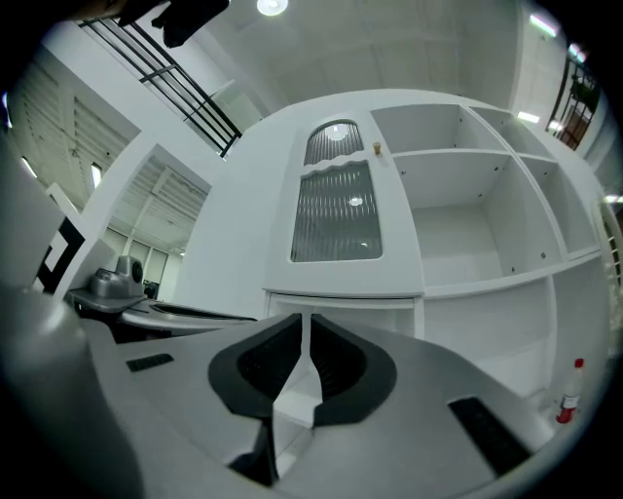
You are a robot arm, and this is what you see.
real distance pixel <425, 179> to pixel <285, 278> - 463 millimeters
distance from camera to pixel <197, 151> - 1231 millimeters
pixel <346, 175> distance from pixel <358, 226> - 143 millimeters
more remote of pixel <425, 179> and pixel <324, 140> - Pixel <324, 140>
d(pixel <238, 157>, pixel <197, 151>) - 478 millimeters
